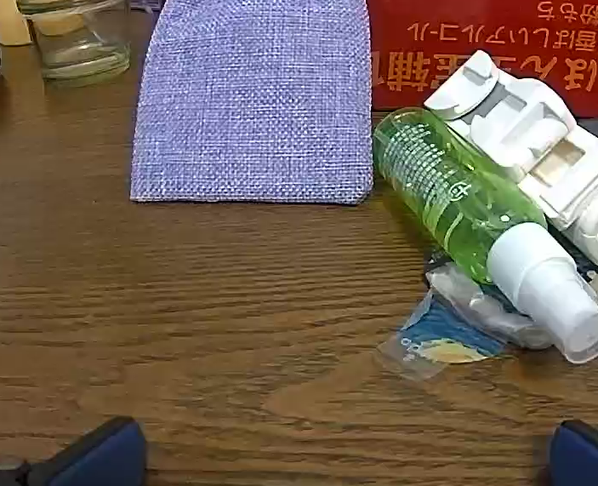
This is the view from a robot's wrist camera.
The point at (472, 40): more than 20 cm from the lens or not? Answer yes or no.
Yes
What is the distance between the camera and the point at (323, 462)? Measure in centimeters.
15.1 cm
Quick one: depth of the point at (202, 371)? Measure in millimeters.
178 mm
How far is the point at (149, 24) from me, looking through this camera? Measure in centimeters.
47.4 cm
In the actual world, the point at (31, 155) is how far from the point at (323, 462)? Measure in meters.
0.227 m
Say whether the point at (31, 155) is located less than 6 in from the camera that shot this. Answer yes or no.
No
